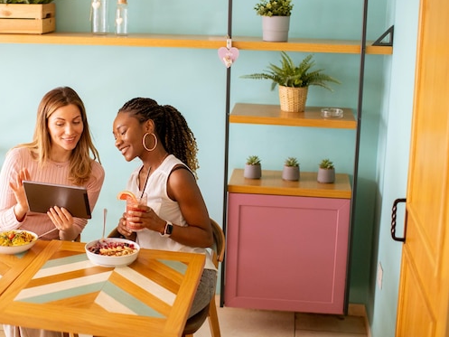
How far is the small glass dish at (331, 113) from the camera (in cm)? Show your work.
Edge pixels: (321, 112), (343, 113)
Actual span ≈ 10.2 cm
Apparent span = √((343 − 321)² + (113 − 112)²) = 22 px
Focal length ≈ 750 px
Depth = focal length × actual span / apparent span = 750 × 10.2 / 22 = 347.7 cm
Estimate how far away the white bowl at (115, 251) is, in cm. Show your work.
Edge pixels: (85, 251), (139, 251)
Actual span ≈ 18.1 cm
Apparent span = 139 − 85 = 54 px
Depth = focal length × actual span / apparent span = 750 × 18.1 / 54 = 251.4 cm
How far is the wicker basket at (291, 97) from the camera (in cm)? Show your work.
Edge pixels: (278, 91), (308, 91)
Actual span ≈ 13.9 cm
Apparent span = 308 − 278 = 30 px
Depth = focal length × actual span / apparent span = 750 × 13.9 / 30 = 347.5 cm
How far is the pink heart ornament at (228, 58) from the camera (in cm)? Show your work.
Edge pixels: (217, 53), (238, 53)
Actual span ≈ 9.6 cm
Apparent span = 238 − 217 = 21 px
Depth = focal length × actual span / apparent span = 750 × 9.6 / 21 = 342.9 cm
